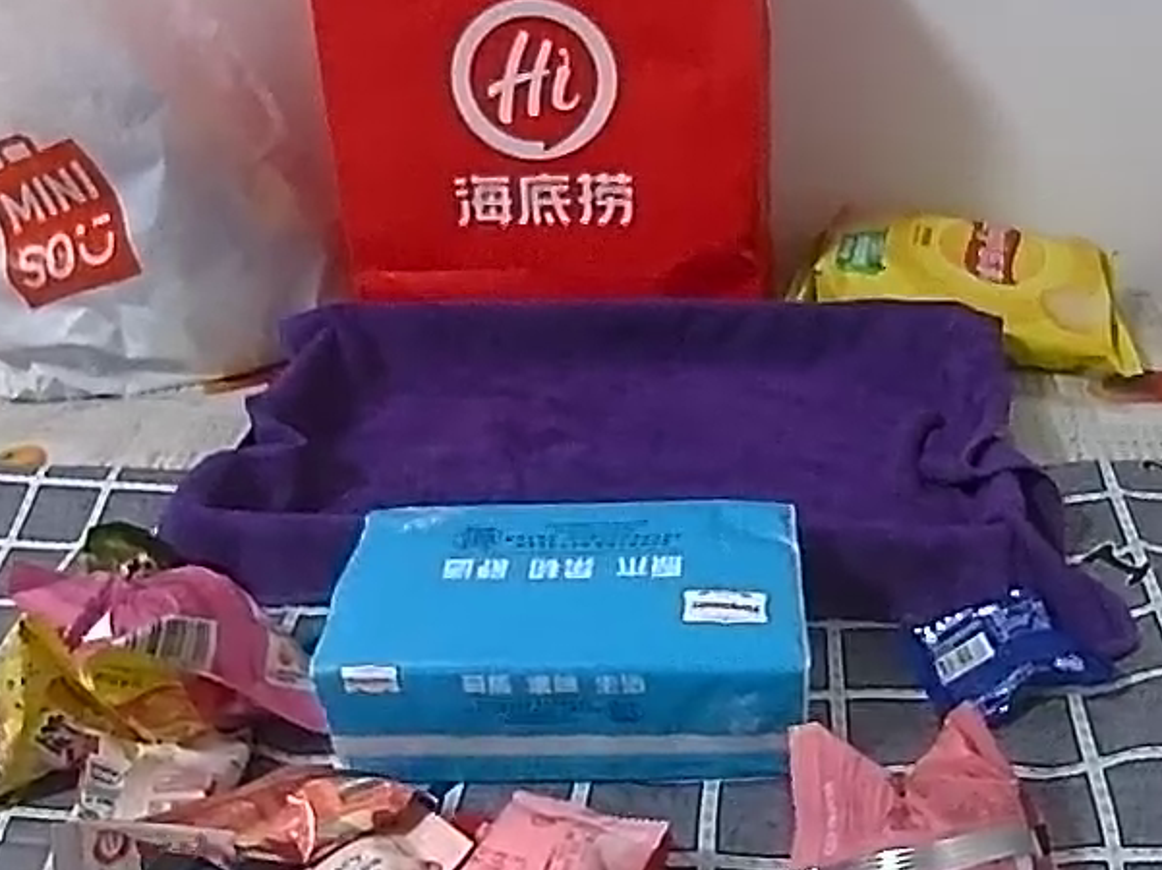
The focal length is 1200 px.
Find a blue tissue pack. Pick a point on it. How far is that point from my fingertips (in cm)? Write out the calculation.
Where the fingertips would meet: at (762, 853), depth ≈ 12.9 cm
Blue tissue pack: at (488, 638), depth ≈ 35.9 cm
Forward = object depth - fingertip depth = 35.9 - 12.9 = 23.0 cm
Right of the fingertips ≈ -8.2 cm
Down from the fingertips ≈ -0.2 cm
Distance = √(forward² + right² + down²) = √(23.0² + (-8.2)² + (-0.2)²) = 24.4 cm
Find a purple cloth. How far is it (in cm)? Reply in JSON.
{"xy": [863, 420], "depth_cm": 56.5}
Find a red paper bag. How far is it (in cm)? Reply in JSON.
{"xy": [540, 28], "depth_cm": 53.9}
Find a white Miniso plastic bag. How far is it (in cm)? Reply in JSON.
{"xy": [89, 174], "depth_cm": 53.3}
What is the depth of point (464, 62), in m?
0.55
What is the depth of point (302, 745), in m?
0.39
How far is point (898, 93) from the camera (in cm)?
66.3
